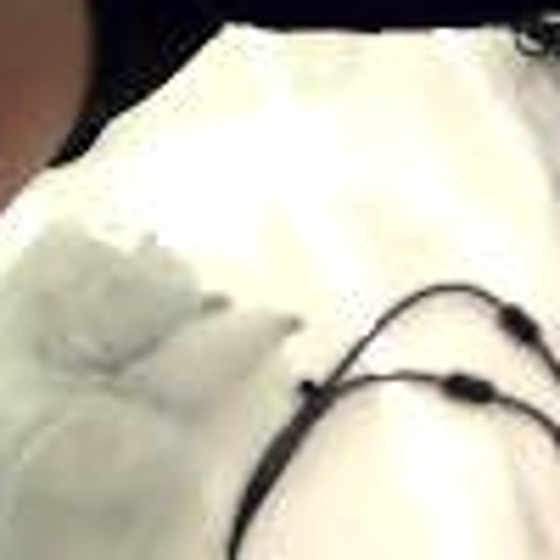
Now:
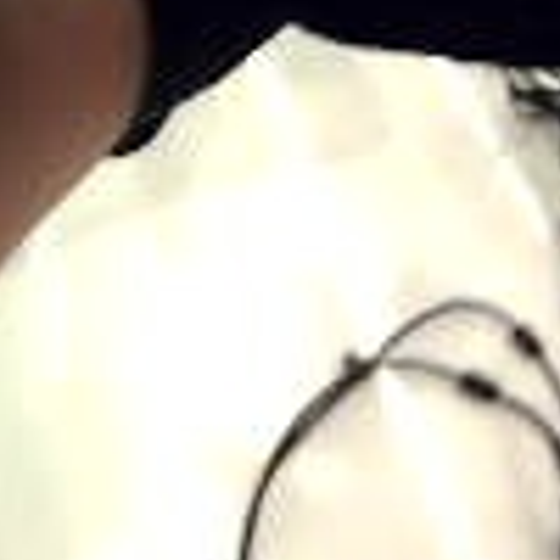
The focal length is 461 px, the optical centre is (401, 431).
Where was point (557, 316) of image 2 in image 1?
[558, 284]
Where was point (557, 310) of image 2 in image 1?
[558, 277]
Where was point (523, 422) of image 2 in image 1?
[521, 418]
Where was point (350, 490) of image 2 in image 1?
[318, 492]
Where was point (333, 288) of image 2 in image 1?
[298, 251]
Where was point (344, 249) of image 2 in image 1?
[312, 205]
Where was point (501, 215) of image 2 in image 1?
[498, 167]
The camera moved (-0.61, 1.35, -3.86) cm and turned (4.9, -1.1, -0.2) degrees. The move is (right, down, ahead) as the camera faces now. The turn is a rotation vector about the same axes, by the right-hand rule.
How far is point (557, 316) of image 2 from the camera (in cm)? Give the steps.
Match in image 1: (558, 284)
Lens distortion: too large to triangulate
Estimated depth ≈ 29.4 cm
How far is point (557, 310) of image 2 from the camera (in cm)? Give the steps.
Match in image 1: (558, 277)
Lens distortion: too large to triangulate
Estimated depth ≈ 29.4 cm
